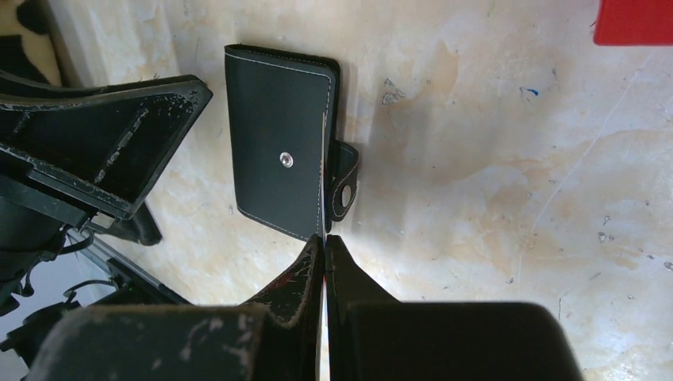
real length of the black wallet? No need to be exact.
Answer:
105 millimetres.
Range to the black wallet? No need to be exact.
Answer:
187 millimetres.
